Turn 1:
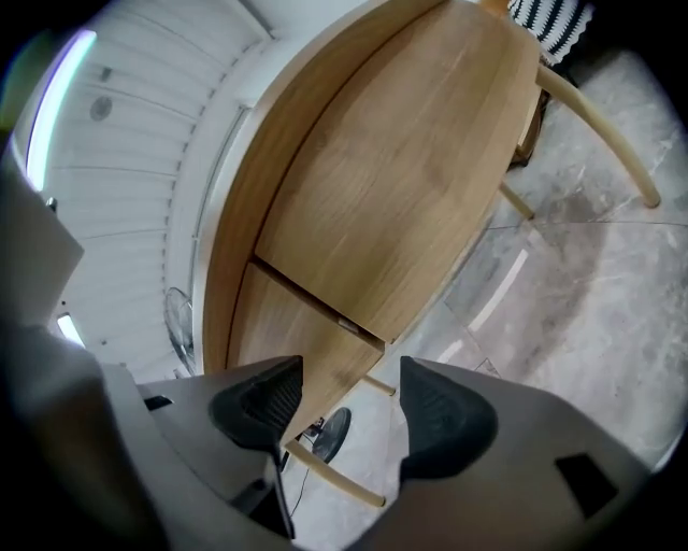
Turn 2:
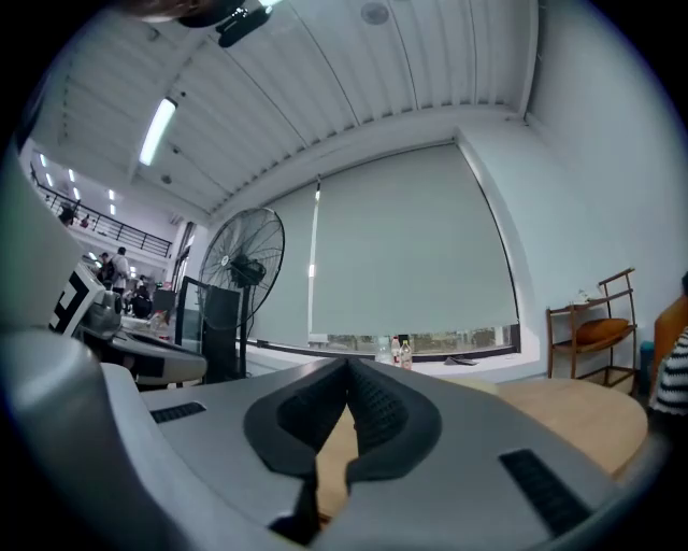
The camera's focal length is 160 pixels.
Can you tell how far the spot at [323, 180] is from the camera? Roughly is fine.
It's 85in away.
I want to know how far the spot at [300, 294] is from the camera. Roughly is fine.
Estimated at 71in.
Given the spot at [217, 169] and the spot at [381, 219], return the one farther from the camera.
I'd go with the spot at [217, 169].
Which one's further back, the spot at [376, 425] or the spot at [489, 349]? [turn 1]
The spot at [376, 425] sits farther back.
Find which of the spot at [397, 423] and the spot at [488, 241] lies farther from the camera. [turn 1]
It would be the spot at [488, 241].
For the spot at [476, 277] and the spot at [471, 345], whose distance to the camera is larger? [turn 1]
My answer is the spot at [476, 277].
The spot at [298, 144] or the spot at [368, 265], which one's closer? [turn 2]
The spot at [368, 265], I think.
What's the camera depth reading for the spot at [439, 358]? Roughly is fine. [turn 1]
Close to 21in.
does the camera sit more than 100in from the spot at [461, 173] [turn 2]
no
